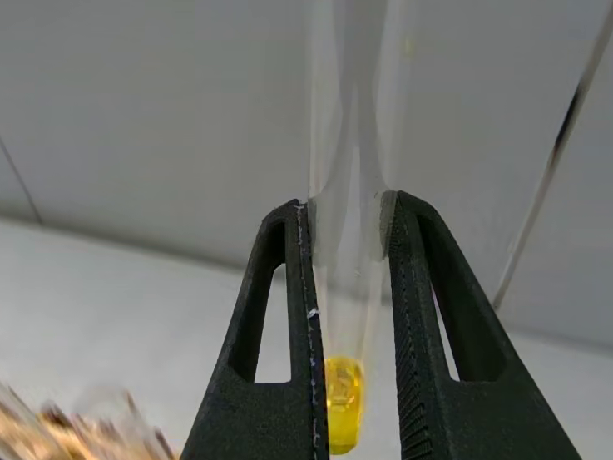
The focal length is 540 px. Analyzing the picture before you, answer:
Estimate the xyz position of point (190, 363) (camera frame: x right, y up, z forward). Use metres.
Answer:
(-0.083, -0.095, 0.386)

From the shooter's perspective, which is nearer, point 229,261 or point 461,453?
point 461,453

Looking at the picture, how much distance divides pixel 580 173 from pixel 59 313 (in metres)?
0.377

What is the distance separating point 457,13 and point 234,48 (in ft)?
0.402

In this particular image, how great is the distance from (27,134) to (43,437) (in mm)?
248

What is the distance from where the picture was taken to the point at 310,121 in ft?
1.063

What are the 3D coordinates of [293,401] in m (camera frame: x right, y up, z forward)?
(-0.002, -0.028, 0.088)

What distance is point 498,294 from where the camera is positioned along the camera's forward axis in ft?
1.255

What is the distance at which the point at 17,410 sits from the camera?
270mm

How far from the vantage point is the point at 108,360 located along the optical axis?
389 millimetres

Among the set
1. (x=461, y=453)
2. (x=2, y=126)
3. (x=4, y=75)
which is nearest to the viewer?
(x=461, y=453)

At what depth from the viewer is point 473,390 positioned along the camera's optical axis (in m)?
0.086

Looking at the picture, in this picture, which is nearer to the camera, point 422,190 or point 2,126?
point 422,190

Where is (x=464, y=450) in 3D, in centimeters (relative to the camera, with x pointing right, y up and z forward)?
(2.3, -3.1, 7.6)

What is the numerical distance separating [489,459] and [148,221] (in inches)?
15.87

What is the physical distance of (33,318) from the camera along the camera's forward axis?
0.417m

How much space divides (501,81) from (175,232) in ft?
0.915

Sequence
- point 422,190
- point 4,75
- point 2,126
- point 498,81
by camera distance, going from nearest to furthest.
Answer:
point 498,81 → point 422,190 → point 4,75 → point 2,126

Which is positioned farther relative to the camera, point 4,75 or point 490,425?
point 4,75

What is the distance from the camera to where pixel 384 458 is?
336 millimetres

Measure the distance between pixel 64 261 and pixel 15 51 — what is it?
0.177 m

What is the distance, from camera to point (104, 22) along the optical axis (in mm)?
321

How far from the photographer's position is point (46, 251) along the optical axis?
1.531 feet
